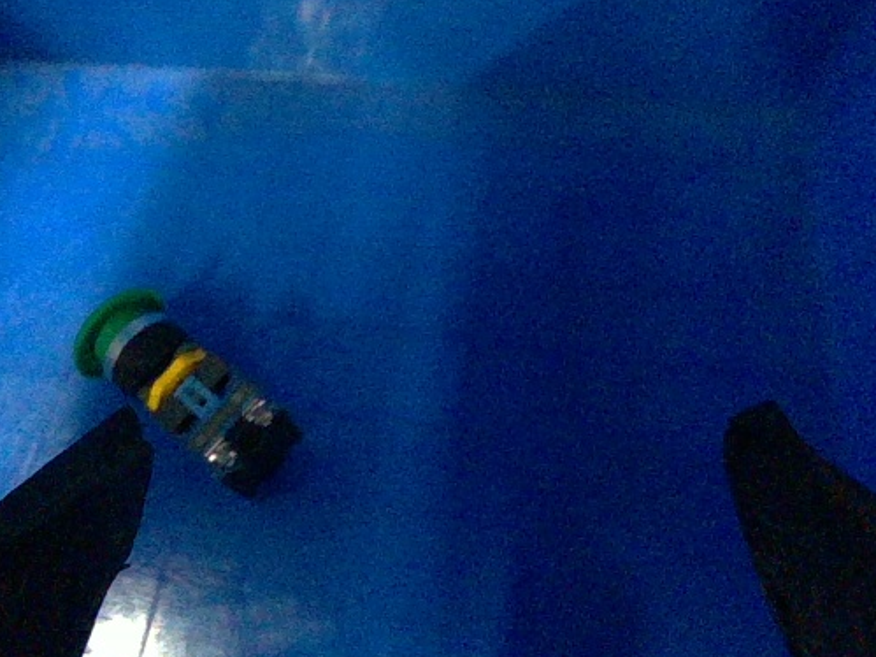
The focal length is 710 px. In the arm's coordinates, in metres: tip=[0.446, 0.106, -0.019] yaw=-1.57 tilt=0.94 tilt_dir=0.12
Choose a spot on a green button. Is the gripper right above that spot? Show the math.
Green button: at (186, 392)
Spot straight below the gripper: (468, 519)
Gap right in the image ≈ -0.083 m
Gap up in the image ≈ 0.034 m
Image right, in the arm's axes = (cos(yaw), sin(yaw)) = (cos(-1.57), sin(-1.57)) = (0.001, -1.000)
Image up, in the arm's axes = (-sin(yaw), cos(yaw)) = (1.000, 0.001)
Move = gap right × image right + gap up × image up = -0.083 × (0.001, -1.000) + 0.034 × (1.000, 0.001) = (0.034, 0.083) m
Target = tip + move = (0.446, 0.106) + (0.034, 0.083) = (0.480, 0.189) m
Distance to move = √(0.034² + 0.083²) = 0.090 m
Lined up (within 0.02 m)? 0.090 ≥ 0.02, so no
